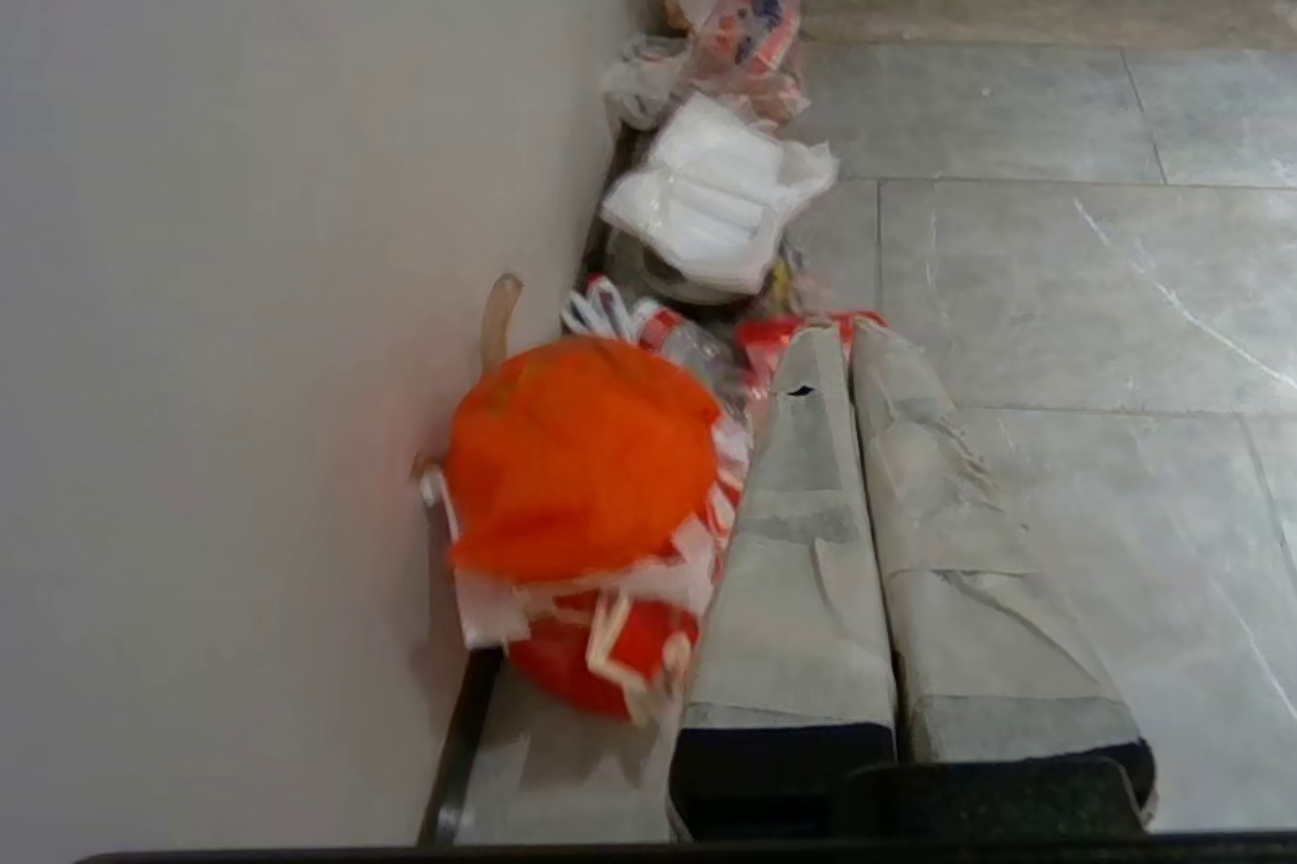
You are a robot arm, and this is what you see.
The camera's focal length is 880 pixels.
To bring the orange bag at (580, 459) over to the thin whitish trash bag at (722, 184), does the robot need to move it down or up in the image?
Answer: Up.
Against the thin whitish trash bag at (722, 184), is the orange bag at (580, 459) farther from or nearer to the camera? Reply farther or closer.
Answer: Closer.
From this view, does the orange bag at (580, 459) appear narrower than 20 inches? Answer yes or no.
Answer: Yes.
